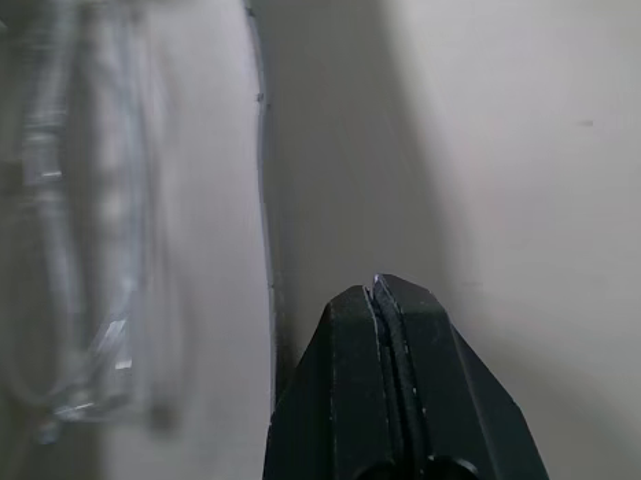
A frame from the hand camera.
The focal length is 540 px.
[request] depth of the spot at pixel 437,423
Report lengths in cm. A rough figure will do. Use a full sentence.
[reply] The range from the camera to the spot at pixel 437,423 is 6 cm.
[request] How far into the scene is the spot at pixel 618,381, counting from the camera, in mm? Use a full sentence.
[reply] Looking through the camera, the spot at pixel 618,381 is about 104 mm away.
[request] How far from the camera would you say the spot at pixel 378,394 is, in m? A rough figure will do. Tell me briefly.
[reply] The depth of the spot at pixel 378,394 is 0.06 m.
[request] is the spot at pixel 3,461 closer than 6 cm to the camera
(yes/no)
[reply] no
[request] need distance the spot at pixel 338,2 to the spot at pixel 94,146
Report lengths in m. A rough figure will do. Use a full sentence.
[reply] Measured in 3D, the distance from the spot at pixel 338,2 to the spot at pixel 94,146 is 0.08 m.
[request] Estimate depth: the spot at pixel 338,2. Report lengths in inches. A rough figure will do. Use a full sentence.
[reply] From where the picture was taken, the spot at pixel 338,2 is about 6 in away.
